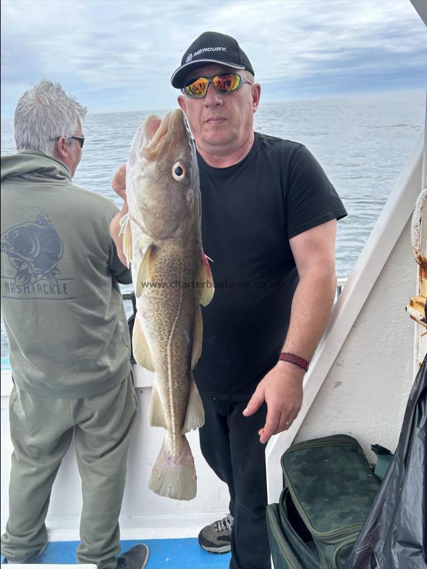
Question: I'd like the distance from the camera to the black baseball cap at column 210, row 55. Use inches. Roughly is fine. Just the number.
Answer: 61

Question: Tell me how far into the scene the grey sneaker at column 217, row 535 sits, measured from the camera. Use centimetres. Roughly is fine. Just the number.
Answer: 227

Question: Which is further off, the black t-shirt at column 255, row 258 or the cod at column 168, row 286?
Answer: black t-shirt

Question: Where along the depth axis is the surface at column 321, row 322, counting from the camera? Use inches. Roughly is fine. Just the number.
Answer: 67

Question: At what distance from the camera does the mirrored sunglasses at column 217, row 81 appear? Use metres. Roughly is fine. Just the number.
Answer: 1.57

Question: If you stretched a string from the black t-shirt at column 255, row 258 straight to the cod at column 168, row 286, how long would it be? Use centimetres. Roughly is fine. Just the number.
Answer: 39

